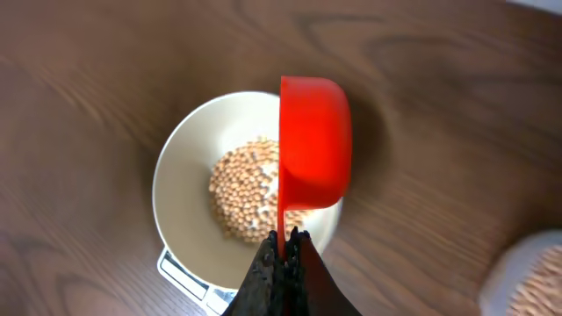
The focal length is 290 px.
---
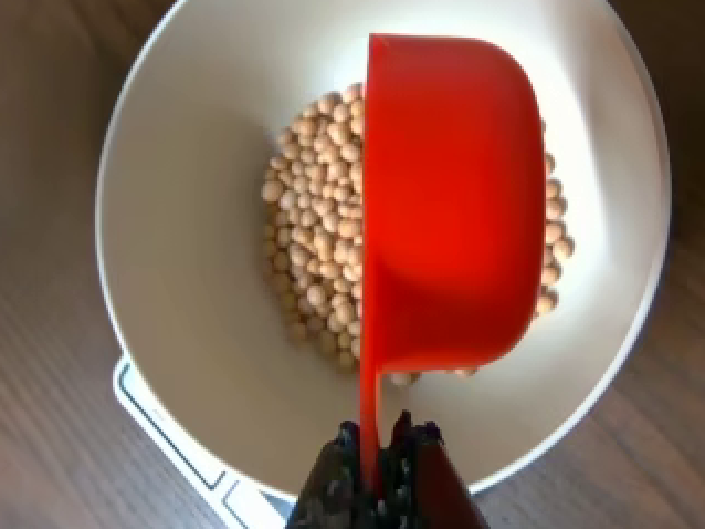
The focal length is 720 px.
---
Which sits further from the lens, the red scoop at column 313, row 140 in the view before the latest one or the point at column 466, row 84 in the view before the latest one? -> point at column 466, row 84 in the view before the latest one
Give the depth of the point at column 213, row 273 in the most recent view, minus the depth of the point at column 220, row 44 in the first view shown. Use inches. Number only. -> -5.4
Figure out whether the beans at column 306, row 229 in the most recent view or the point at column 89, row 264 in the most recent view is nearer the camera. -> beans at column 306, row 229 in the most recent view
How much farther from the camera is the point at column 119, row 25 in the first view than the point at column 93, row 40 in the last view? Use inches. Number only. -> 3.1
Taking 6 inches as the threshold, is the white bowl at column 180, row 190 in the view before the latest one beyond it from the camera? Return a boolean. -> True
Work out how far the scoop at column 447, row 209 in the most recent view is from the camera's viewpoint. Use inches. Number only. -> 3.7
